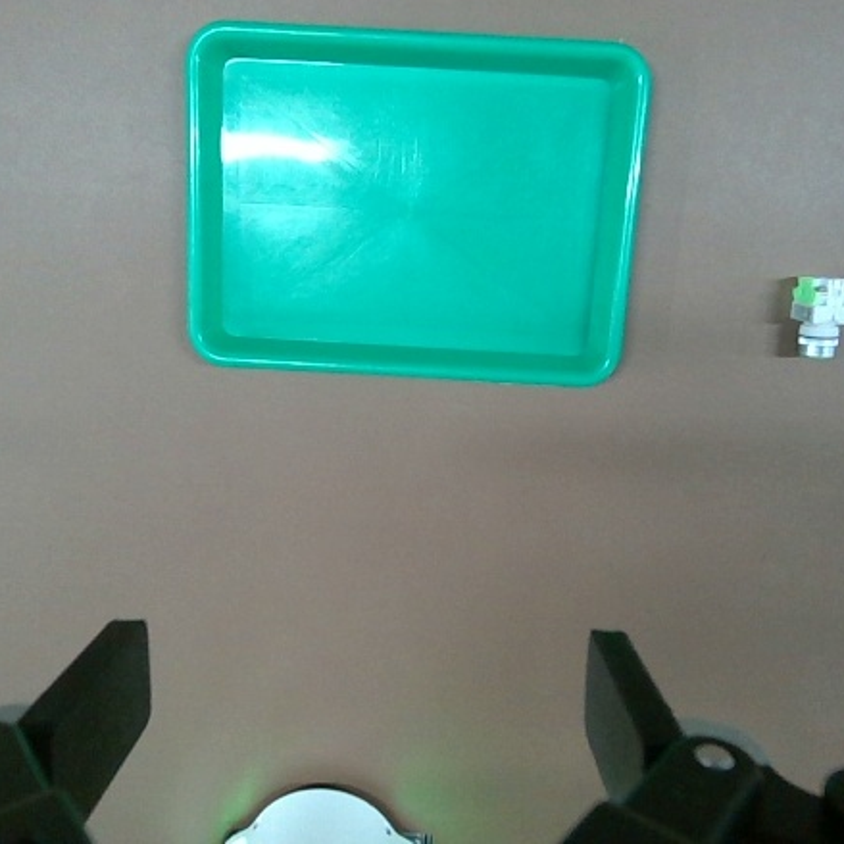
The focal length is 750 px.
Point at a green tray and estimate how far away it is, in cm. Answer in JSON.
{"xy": [412, 200], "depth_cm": 57.7}
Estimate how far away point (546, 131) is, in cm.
56.5
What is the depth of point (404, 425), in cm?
61.9
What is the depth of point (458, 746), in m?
0.687
